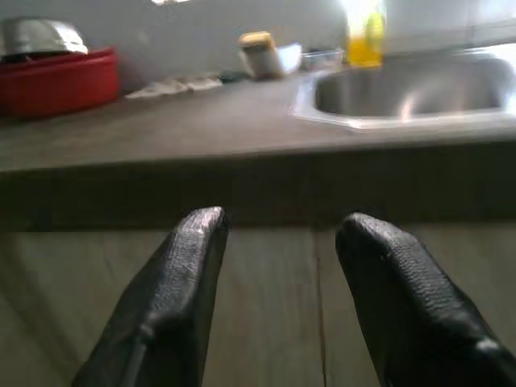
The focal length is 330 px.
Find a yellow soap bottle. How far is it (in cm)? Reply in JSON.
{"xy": [364, 14], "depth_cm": 68.0}
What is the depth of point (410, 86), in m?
0.717
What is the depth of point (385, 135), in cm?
27.2
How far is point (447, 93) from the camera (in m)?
0.709
